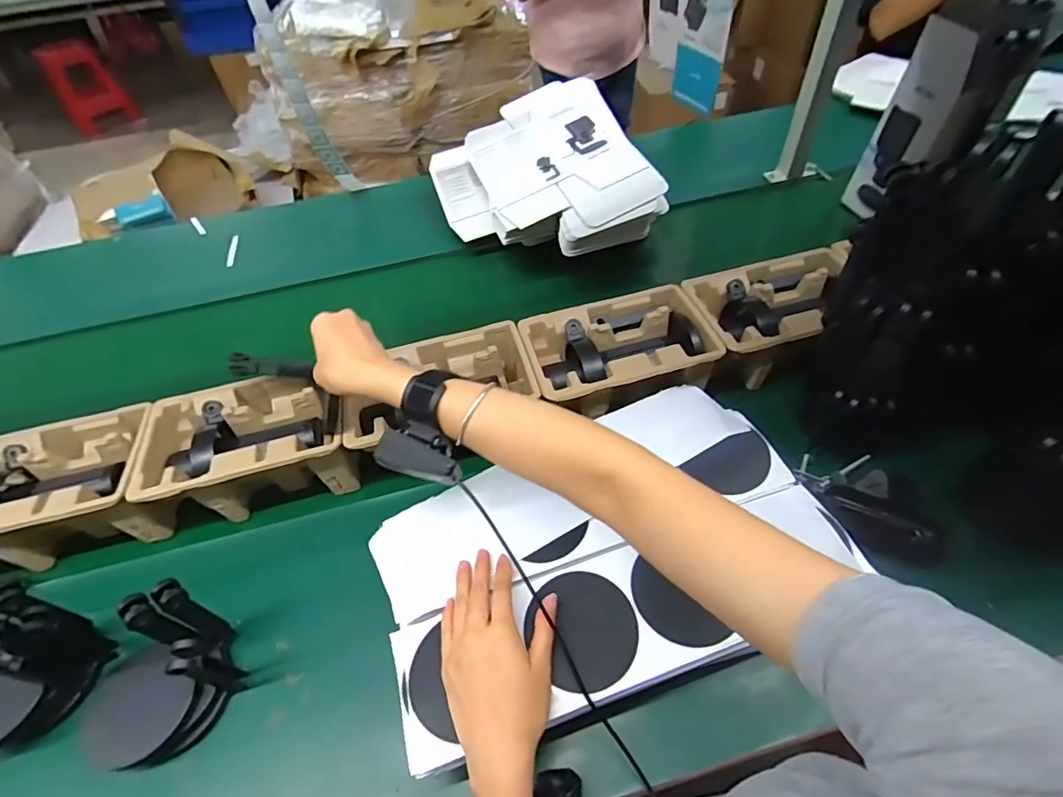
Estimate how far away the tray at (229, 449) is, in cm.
61.9
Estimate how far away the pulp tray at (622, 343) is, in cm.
64.9
